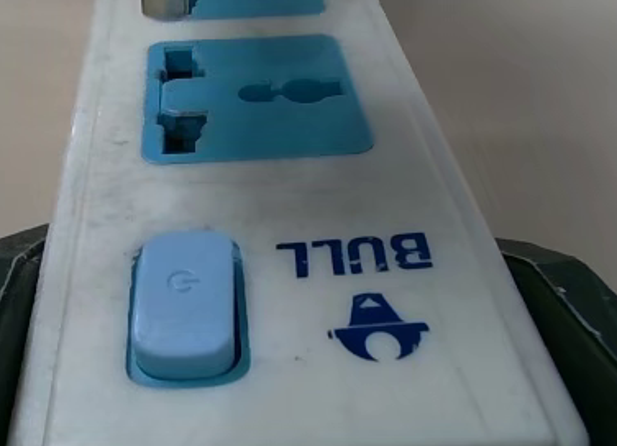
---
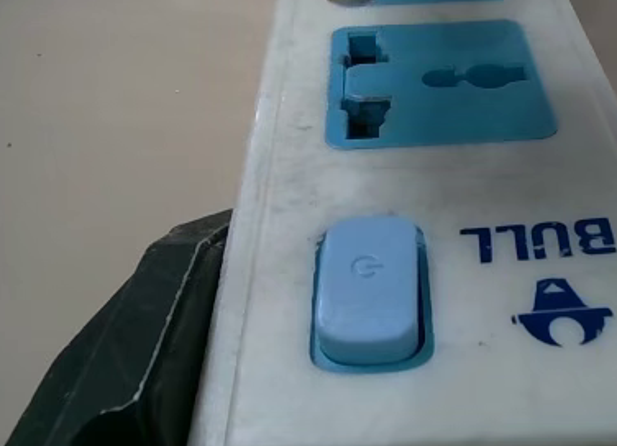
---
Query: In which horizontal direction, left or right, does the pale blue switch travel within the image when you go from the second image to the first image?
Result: Left
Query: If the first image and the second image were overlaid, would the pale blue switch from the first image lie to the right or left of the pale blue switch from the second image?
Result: Left
